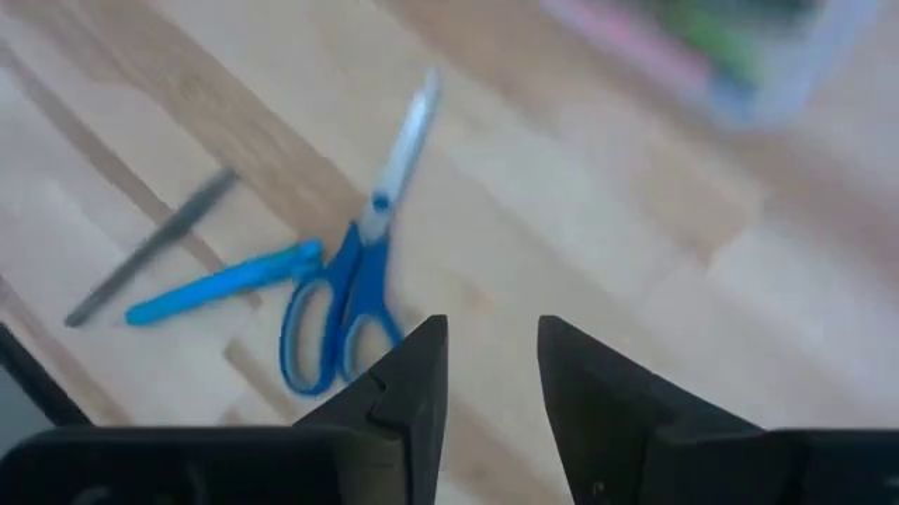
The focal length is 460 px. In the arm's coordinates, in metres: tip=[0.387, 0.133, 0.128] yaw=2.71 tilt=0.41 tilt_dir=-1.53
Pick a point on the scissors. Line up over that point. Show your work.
Scissors: at (351, 278)
Where the gripper would land: (522, 291)
Error right in the image ≈ -0.094 m
Error up in the image ≈ 0.006 m
Image right, in the arm's axes = (cos(yaw), sin(yaw)) = (cos(2.71), sin(2.71)) = (-0.908, 0.418)
Image up, in the arm's axes = (-sin(yaw), cos(yaw)) = (-0.418, -0.908)
Move = error right · image right + error up · image up = -0.094 · (-0.908, 0.418) + 0.006 · (-0.418, -0.908) = (0.083, -0.045) m
New position = tip + move = (0.387, 0.133) + (0.083, -0.045) = (0.470, 0.088) m
Length of the move = √(0.083² + (-0.045)²) = 0.094 m
Lined up before moving (within 0.02 m)? 0.094 ≥ 0.02, so no
